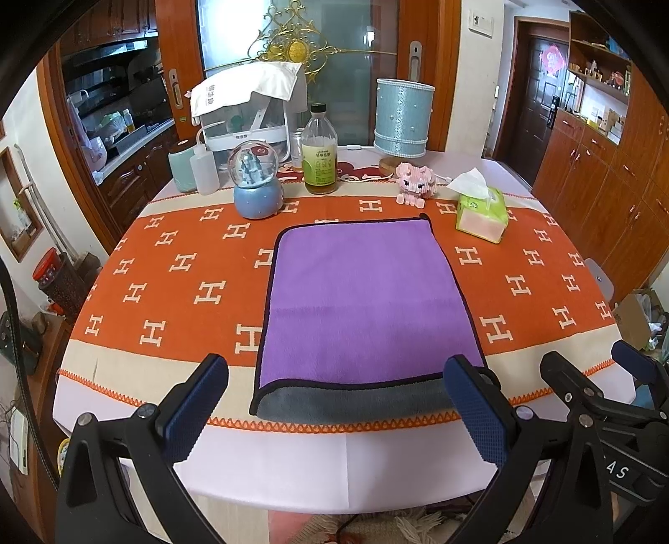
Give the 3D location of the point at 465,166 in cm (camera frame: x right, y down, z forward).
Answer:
(42.1, -37.2, 68.0)

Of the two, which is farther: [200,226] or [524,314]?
[200,226]

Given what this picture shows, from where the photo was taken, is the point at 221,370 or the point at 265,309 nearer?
the point at 221,370

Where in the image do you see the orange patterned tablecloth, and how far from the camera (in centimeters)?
(167, 276), 39.8 centimeters

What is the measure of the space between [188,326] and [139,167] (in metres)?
1.62

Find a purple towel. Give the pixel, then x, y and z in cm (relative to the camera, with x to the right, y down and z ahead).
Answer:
(364, 293), at (4.4, 1.4, 36.2)

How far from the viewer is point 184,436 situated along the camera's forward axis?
67 mm

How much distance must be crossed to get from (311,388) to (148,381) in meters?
0.24

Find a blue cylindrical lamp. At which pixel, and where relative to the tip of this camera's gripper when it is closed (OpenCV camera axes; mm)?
[402,119], offset (155, -397, 342)

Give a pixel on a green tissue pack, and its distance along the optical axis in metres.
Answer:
(481, 214), 0.412 metres

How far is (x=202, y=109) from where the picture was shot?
49.0 cm

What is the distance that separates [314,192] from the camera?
53.8 centimetres

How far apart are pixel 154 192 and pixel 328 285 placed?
5.851 ft

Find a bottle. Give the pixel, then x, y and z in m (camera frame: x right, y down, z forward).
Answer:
(320, 153), at (-0.025, -0.255, 0.460)

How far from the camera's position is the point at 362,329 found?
1.071ft

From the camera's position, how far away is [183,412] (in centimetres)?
7.0

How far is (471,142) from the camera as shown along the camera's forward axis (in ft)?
2.35

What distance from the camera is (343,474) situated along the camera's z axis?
0.22 metres

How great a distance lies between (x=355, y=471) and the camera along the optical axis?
0.719ft

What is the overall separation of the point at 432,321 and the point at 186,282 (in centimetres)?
39.2

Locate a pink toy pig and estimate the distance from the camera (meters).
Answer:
(414, 180), 0.476 meters

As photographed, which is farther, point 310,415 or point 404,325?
point 404,325

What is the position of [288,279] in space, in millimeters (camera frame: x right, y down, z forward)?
(-66, -6, 381)
